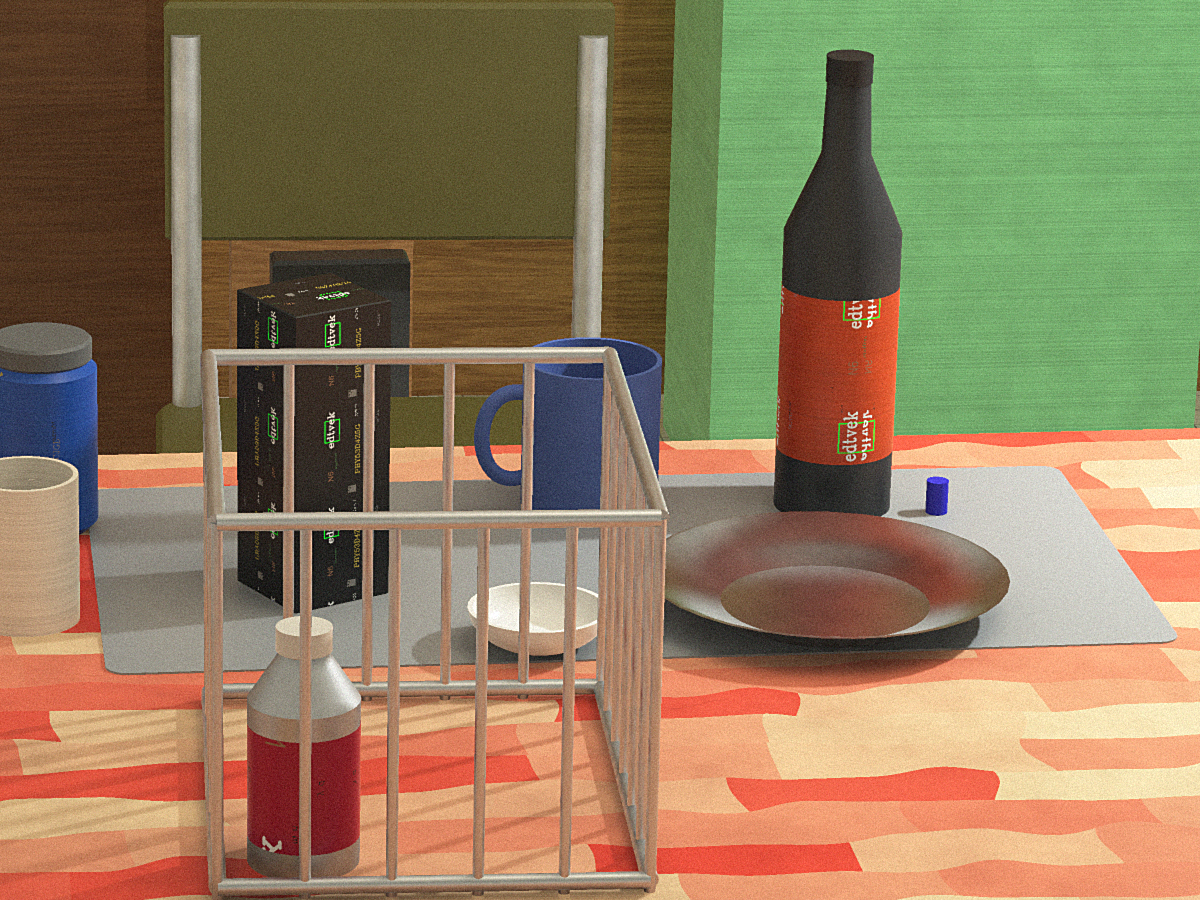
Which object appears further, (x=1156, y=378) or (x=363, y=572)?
(x=1156, y=378)

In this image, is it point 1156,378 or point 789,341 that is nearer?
point 789,341

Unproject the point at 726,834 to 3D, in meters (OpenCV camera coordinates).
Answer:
(0.069, 0.209, 2.559)

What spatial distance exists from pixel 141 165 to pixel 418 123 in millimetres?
738

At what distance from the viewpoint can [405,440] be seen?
4392 millimetres

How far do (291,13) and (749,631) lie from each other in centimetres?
167.2

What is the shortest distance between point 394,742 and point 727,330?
309.2 centimetres

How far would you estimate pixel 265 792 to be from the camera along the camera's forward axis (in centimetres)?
247.6

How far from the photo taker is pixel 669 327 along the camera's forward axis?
5.823 m

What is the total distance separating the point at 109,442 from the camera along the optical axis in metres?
5.173

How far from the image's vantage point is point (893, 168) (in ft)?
17.960

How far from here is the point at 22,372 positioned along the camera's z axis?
2932 mm

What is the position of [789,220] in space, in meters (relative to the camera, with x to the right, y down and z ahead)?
(0.121, -0.147, 3.005)

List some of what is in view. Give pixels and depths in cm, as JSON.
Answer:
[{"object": "cap", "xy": [937, 496], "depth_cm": 305.0}, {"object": "mug", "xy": [38, 546], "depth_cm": 279.8}]

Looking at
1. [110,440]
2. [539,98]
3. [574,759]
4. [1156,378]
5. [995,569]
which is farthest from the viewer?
[1156,378]

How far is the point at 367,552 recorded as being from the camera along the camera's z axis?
8.858 feet

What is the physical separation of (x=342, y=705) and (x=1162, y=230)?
3.207 meters

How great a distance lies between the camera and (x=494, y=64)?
173.31 inches
